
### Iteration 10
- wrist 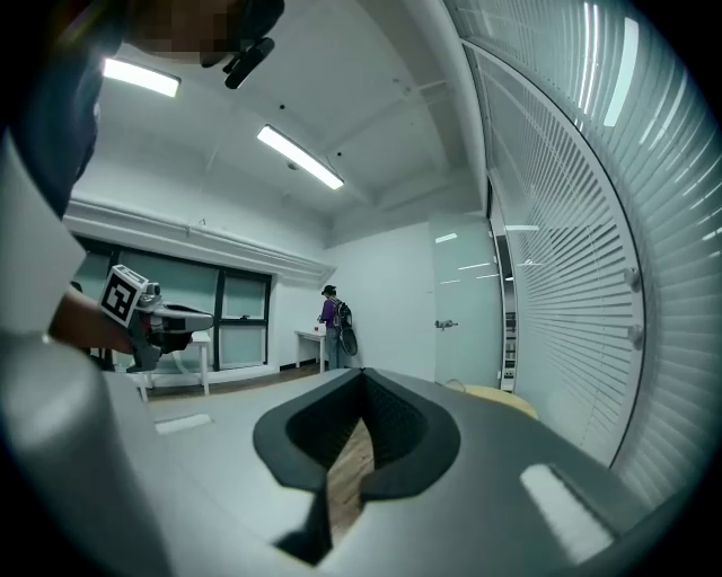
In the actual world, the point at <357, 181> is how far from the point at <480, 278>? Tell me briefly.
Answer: Somewhere around 2.54 m.

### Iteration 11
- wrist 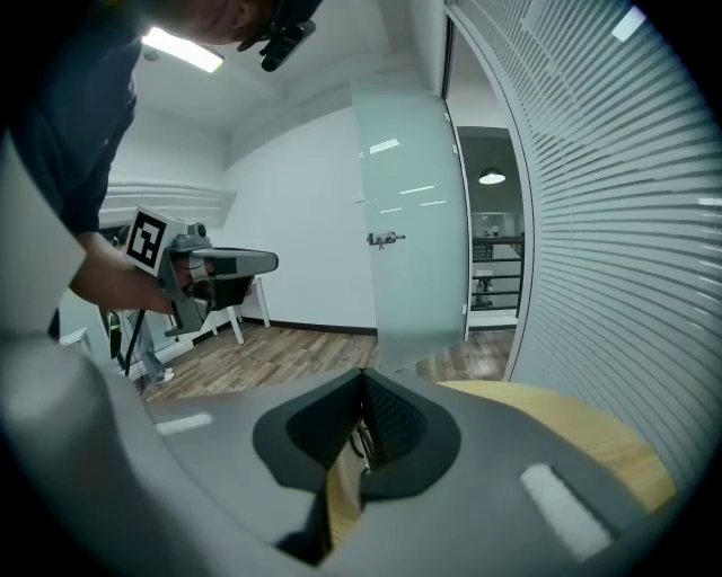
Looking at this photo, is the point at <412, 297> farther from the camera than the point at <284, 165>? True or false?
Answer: false
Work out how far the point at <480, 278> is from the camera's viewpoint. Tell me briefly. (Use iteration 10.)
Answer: Around 1.81 m.
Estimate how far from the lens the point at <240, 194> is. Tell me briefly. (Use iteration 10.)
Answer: That's 2.37 m.
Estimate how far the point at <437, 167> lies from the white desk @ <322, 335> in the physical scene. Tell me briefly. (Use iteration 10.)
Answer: 3.36 m
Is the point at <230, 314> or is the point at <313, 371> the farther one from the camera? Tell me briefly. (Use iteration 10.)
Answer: Probably the point at <313, 371>.
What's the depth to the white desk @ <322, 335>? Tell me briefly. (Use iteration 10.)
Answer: Roughly 2.72 m.
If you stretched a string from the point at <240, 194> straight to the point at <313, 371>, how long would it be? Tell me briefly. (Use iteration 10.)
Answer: Best guess: 3.45 m.
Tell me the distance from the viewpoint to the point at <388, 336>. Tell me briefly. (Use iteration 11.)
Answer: The depth is 1.19 m.
